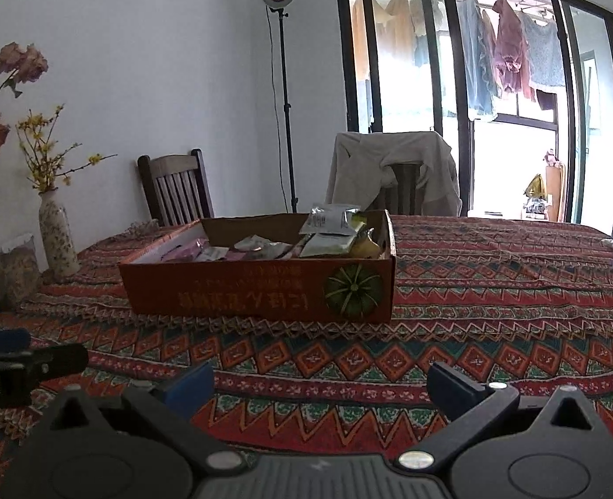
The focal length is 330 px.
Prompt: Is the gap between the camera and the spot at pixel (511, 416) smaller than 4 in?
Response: Yes

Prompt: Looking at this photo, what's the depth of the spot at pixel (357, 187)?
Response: 1297 mm

